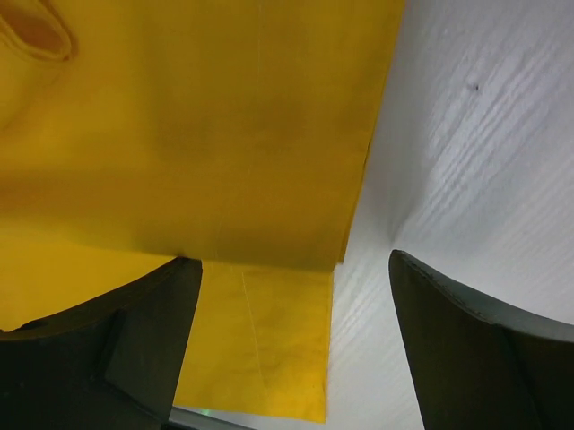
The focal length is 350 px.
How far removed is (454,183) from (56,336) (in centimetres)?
12.5

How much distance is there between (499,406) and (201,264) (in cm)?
11.7

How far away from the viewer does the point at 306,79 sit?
0.113 meters

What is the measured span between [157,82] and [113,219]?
6.5 centimetres

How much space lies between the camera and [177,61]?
0.373ft

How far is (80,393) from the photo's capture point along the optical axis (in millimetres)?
68

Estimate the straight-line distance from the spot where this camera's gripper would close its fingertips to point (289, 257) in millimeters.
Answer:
8

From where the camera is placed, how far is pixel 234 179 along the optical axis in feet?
0.450

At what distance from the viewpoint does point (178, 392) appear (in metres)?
0.248

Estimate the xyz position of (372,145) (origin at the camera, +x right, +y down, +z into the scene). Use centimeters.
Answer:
(2.9, -2.5, 12.3)

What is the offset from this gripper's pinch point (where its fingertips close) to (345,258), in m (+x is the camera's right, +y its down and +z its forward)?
(0.023, 0.000, 0.007)

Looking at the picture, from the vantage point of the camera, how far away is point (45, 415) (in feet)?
0.206

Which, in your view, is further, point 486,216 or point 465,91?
point 486,216

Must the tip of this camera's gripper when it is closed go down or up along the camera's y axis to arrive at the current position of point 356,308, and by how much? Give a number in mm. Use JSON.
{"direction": "down", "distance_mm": 28}

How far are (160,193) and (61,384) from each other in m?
0.091

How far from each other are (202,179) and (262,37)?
5.8 cm

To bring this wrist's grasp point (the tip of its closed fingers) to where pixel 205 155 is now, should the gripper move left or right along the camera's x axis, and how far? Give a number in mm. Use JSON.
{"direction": "left", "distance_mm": 33}

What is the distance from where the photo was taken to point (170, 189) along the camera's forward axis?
0.143 meters

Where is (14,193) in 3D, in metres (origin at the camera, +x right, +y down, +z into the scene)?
(-0.119, -0.009, 0.148)

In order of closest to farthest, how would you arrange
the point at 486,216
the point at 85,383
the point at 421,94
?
the point at 85,383 → the point at 421,94 → the point at 486,216

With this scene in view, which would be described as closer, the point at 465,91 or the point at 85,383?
the point at 85,383

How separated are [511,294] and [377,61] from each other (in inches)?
4.73

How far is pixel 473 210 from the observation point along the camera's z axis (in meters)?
0.133

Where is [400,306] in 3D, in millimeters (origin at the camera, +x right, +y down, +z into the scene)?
(42, 35, 135)

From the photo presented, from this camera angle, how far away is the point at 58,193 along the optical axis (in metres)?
0.148

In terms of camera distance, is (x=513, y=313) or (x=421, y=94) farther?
(x=421, y=94)

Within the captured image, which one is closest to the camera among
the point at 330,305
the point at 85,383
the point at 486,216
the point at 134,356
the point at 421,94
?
the point at 85,383
